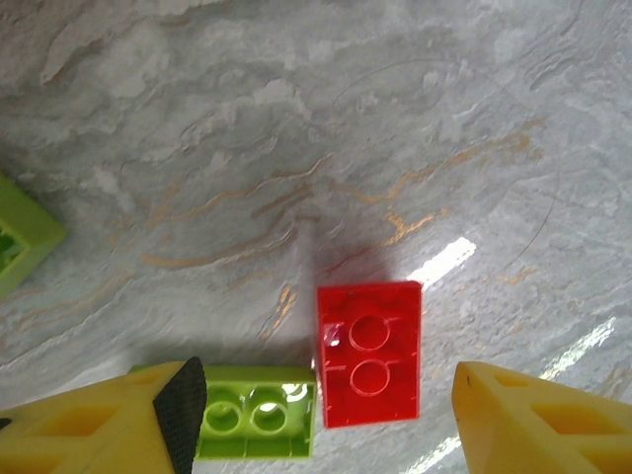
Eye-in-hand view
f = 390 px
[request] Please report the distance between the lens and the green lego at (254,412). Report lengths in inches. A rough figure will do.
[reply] 5 inches
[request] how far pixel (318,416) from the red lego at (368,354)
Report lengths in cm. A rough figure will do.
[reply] 5 centimeters
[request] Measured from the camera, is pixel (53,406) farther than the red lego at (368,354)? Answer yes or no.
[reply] no
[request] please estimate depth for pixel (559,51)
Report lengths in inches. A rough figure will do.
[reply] 5 inches
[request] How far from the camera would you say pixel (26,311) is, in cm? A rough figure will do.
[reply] 13 centimeters
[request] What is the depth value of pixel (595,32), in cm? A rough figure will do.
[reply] 13 centimeters
